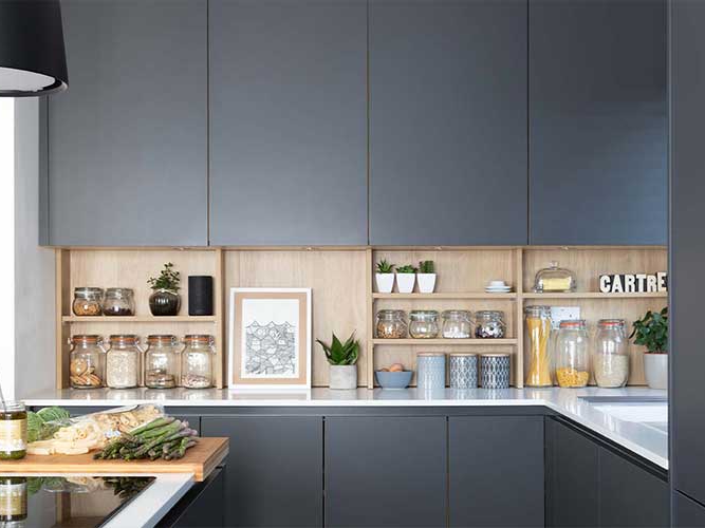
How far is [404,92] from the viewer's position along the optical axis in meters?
3.82

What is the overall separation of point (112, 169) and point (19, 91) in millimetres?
1744

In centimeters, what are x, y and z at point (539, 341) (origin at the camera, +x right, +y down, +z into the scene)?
(86, 36, 403)

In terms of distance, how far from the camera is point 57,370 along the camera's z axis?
407 cm

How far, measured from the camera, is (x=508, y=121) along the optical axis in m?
3.81

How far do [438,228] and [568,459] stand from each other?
114 centimetres

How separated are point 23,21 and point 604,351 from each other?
2.97 metres

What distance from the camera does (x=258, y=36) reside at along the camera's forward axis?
383 cm

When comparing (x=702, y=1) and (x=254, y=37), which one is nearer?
(x=702, y=1)

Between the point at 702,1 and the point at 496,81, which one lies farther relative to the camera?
the point at 496,81

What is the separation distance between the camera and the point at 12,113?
11.9ft

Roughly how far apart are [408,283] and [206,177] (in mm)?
1037

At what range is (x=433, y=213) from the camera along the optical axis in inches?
150

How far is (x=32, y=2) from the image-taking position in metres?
1.89

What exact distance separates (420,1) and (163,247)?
1.56 metres

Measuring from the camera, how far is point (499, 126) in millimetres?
3812

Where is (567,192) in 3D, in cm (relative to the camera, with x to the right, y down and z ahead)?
(93, -31, 380)

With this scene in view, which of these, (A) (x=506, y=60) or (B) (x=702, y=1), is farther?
(A) (x=506, y=60)

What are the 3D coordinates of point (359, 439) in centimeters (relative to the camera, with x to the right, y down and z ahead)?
(3, 72, 361)

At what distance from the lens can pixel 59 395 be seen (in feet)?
12.5

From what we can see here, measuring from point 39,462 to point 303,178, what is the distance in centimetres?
199
